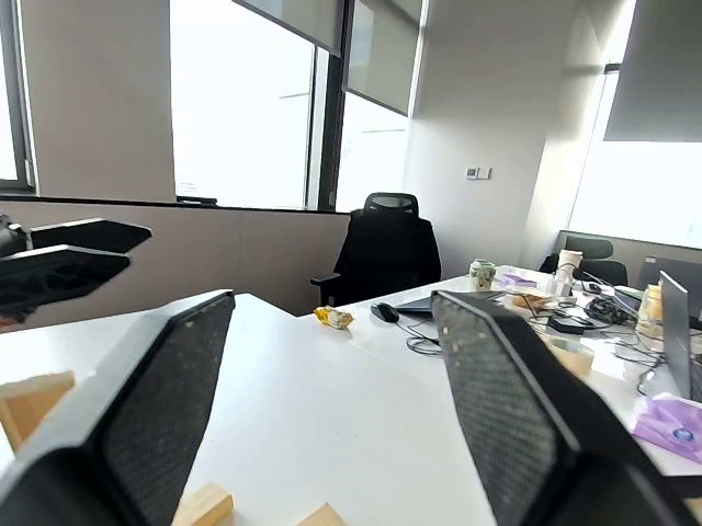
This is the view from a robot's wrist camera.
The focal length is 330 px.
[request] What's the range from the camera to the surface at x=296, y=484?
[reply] 0.387 metres
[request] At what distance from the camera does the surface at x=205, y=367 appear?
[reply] 0.083 metres
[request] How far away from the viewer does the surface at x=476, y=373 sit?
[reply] 0.075 metres
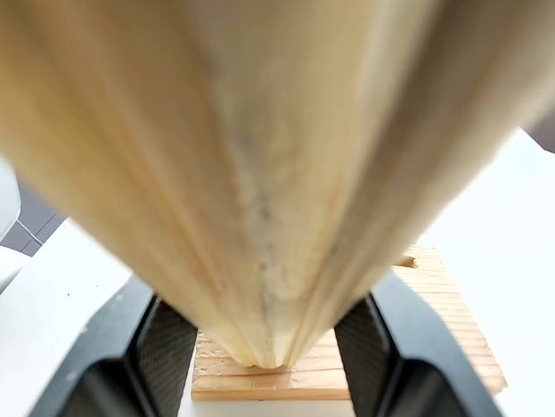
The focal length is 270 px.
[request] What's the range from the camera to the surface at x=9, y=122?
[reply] 0.049 metres
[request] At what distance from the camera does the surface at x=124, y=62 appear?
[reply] 0.044 metres
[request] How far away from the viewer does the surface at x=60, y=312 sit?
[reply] 0.190 metres
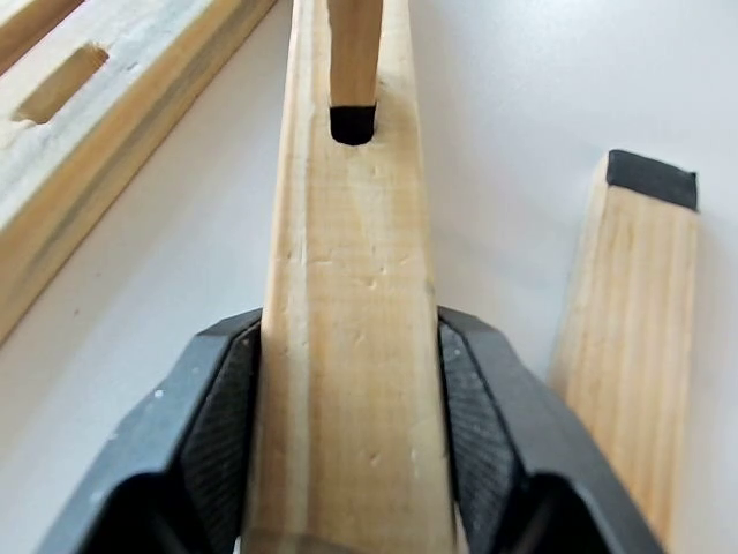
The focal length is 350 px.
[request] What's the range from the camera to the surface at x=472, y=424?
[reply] 0.065 metres
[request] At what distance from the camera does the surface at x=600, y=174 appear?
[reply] 0.103 metres
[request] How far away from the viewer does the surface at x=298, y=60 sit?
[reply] 0.108 metres
